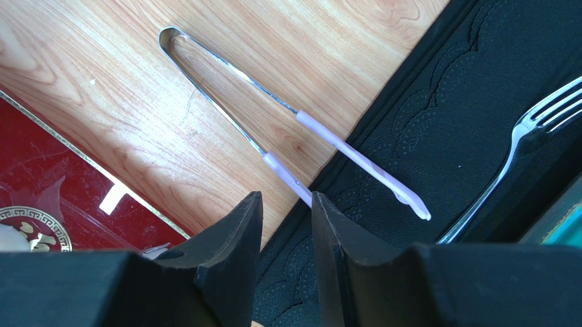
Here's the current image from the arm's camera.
Q1. Starting from the centre of the picture, which direction leads away from the tweezers at pixel (407, 196), left or right?
A1. Left.

Q2. Viewed upside down, would the tweezers at pixel (407, 196) look lower in the photo than the fork at pixel (550, 115)?
A2. No.

Q3. Which border of the frame, right or left, lies furthest from the tweezers at pixel (407, 196)?
A3. Left.

Q4. A graduated filter darkens the photo progressively toward its bottom edge. Which of the tweezers at pixel (407, 196) or the fork at pixel (550, 115) gets darkened more?
A4. The tweezers.

